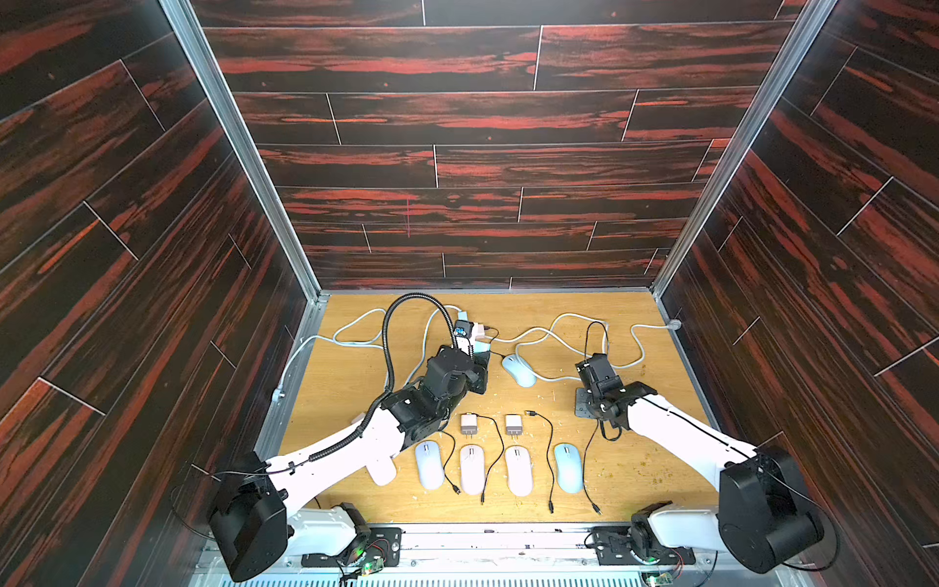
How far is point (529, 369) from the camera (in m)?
0.990
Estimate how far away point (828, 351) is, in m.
0.664
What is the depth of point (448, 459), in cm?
87.3
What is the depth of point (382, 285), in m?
1.258
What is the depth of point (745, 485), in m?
0.420
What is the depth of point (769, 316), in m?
0.794
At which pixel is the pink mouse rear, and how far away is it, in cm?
(518, 464), 84.3 cm
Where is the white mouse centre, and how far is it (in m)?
(428, 453), 0.848 m
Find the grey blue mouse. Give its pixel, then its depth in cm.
(570, 474), 83.4 cm
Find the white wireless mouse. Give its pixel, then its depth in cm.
(382, 470), 84.3 cm
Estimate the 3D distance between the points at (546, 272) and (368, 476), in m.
0.814
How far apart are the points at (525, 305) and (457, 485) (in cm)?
60.7
